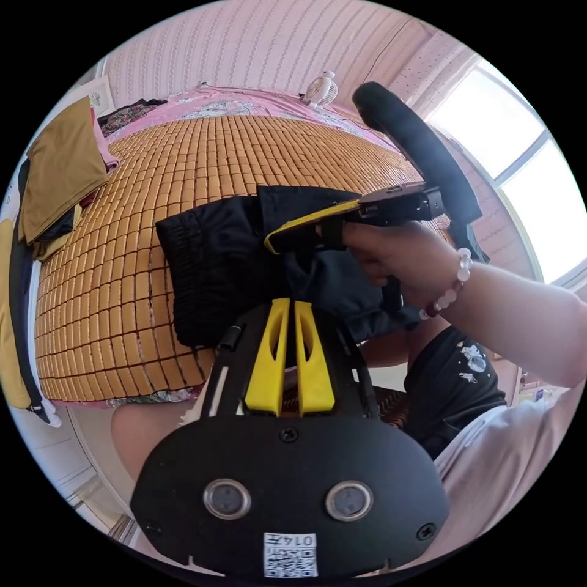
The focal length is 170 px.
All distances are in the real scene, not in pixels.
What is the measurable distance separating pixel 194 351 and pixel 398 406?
0.377 meters

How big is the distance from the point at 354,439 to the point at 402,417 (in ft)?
1.054

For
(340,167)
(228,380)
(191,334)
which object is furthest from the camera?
(340,167)

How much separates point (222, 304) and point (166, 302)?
3.36 inches

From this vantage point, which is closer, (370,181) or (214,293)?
(214,293)

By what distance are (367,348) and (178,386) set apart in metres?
0.548

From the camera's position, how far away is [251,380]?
2.67 inches

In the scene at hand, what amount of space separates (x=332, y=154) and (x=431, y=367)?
0.642 m

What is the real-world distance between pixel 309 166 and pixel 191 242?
37.5 cm

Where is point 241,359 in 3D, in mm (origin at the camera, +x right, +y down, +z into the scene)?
(-25, 29, 76)

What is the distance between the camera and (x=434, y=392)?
222mm

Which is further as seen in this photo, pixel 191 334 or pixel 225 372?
pixel 191 334

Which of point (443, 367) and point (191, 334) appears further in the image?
point (443, 367)

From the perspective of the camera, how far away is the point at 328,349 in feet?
0.274

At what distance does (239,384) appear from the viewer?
6.5 centimetres

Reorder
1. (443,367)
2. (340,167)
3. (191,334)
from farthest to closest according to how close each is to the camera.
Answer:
(340,167)
(443,367)
(191,334)

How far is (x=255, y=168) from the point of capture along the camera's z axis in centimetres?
30.8

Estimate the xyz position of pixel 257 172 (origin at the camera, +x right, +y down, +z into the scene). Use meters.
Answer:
(-0.081, -0.273, 0.306)

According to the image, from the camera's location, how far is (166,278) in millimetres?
188

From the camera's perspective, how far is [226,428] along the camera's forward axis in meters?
0.045

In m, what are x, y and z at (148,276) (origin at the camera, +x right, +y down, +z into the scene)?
(-0.196, -0.030, 0.179)

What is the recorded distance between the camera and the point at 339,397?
62 mm

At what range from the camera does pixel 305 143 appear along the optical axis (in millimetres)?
409
